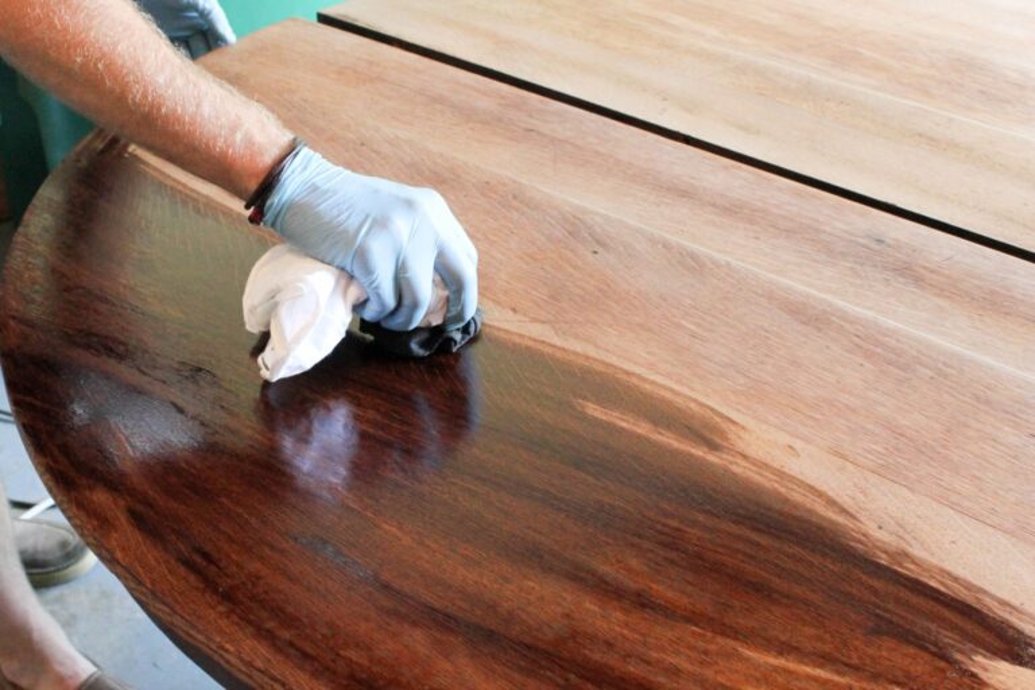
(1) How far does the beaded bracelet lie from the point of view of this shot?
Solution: 1.119 m
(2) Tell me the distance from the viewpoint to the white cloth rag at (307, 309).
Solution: 1.048 m
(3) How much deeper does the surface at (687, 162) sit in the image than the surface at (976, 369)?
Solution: 0.204 m
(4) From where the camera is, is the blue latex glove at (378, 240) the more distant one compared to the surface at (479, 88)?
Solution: Nope
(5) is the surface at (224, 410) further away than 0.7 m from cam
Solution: Yep
